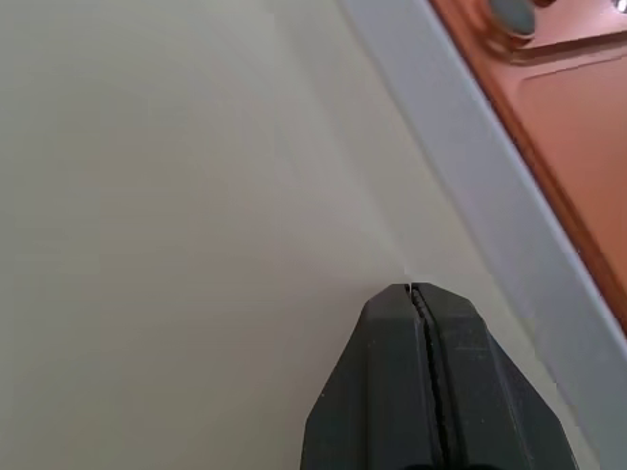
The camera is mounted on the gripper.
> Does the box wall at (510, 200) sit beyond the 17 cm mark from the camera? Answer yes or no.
No
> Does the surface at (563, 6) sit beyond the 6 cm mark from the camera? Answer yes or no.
Yes
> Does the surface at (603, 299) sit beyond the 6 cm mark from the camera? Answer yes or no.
Yes
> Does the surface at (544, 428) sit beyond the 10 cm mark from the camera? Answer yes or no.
No
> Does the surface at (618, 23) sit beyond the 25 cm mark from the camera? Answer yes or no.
No
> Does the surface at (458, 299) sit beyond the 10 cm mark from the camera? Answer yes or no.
No
